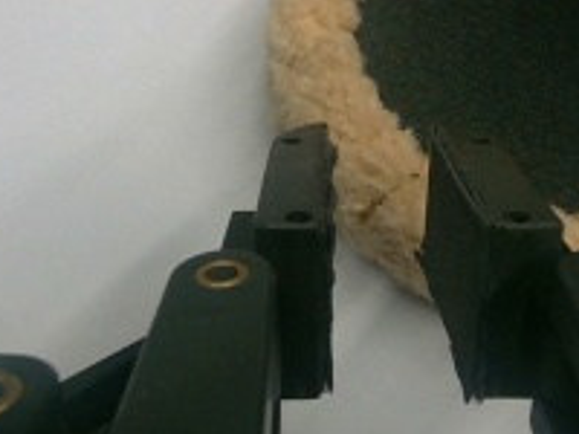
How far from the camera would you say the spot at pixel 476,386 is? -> About 8.6 cm
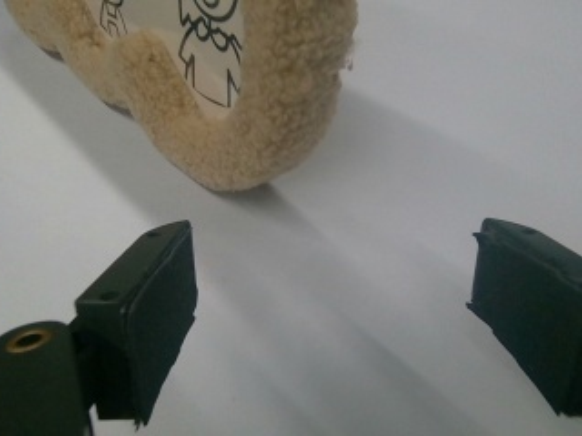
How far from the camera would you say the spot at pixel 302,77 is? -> About 11.1 cm
